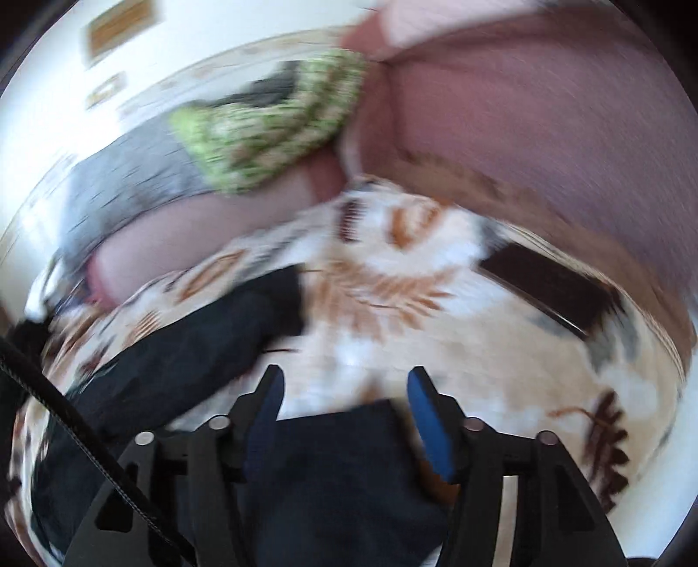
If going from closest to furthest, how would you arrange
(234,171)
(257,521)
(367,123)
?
(257,521) < (234,171) < (367,123)

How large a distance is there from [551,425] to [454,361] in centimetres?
9.5

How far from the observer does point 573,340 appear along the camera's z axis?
0.167m

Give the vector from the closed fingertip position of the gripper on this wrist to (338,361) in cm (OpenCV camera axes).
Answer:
(-0.7, 1.7, 9.9)

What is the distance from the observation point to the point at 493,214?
0.387 metres

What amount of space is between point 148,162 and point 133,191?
0.262ft

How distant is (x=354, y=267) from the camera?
13.40 inches

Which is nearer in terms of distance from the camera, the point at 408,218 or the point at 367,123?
the point at 408,218

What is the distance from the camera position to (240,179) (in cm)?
48.8

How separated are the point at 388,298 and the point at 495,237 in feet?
0.560

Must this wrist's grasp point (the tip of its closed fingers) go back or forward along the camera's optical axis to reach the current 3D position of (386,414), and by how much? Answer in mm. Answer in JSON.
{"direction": "forward", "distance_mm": 40}

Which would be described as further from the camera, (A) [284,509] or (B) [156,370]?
(B) [156,370]

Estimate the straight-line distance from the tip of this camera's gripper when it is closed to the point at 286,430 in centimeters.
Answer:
8.8

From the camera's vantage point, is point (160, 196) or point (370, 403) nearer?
point (370, 403)

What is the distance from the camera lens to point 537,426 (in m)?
0.131

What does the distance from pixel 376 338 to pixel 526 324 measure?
0.140 m

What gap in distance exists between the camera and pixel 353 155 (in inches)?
23.76

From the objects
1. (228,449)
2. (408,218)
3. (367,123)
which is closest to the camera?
(228,449)

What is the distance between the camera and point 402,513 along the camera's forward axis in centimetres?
11.3

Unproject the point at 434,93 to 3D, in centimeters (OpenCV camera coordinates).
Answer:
(19.0, -43.8, 41.9)

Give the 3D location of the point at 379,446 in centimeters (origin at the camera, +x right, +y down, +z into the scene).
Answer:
(2.2, 9.3, 15.2)

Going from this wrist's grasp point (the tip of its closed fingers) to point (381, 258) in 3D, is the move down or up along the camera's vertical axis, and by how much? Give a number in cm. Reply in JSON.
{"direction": "up", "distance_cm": 9.1}

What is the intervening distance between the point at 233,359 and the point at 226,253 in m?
0.352

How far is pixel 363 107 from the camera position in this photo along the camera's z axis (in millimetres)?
531

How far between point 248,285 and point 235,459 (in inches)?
10.81

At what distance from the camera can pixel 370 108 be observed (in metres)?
0.536

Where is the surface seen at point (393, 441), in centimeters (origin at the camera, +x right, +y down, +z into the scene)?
(3.1, 9.0, 15.2)
